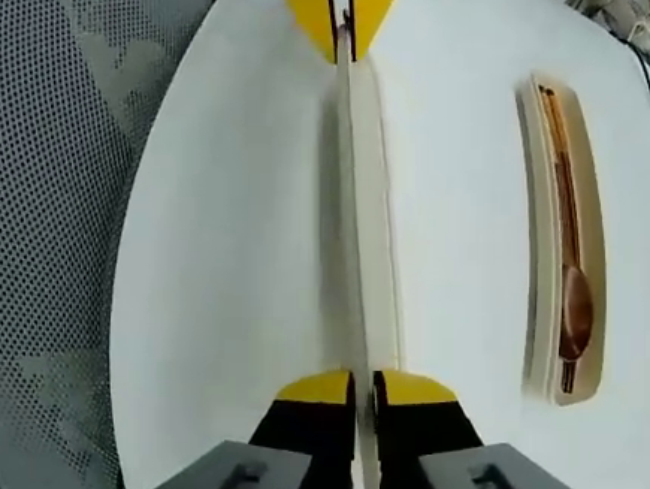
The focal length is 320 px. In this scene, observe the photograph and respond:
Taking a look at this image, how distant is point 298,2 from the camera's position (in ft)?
0.37

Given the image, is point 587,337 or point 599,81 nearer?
point 587,337

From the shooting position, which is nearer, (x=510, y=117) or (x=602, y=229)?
(x=602, y=229)

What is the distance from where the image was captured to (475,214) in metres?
0.17

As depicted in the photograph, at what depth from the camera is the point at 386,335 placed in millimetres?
131

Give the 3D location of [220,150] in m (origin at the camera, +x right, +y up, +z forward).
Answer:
(-0.059, 0.052, 0.165)

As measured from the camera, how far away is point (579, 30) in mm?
240

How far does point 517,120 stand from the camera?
18.7 cm

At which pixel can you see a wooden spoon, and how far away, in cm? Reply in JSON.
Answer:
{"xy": [574, 307], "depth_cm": 14.3}

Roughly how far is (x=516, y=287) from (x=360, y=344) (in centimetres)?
10.6

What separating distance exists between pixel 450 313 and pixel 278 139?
0.437 feet

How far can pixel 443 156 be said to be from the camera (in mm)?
175

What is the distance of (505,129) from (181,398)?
260 millimetres

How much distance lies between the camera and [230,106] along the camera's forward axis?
171 millimetres

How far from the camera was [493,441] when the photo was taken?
0.14 metres

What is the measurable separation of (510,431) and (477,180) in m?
0.16

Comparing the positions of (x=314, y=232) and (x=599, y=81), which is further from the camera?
(x=599, y=81)

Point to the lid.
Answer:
(366, 225)

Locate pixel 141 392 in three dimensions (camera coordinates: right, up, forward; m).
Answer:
(-0.100, -0.079, 0.135)
